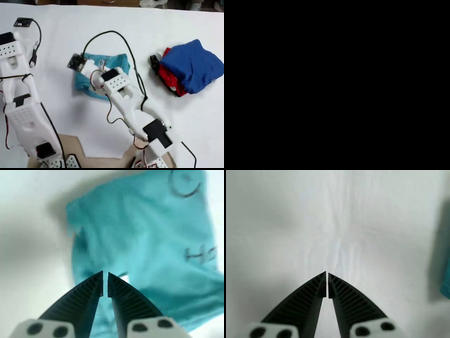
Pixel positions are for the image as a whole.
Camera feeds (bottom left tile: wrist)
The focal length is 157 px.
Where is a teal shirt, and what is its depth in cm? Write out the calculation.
Position in the image: (147, 239)
Edge pixels: (72, 267), (215, 242)
Size in pixels = √((215 - 72)² + (267 - 242)²) = 145 px
True size ≈ 15.7 cm
Distance from the camera = focal length · true size / size in pixels = 157 · 15.7 / 145 = 17.0 cm
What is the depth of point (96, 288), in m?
0.111
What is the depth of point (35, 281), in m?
0.154
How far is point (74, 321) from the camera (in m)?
0.080
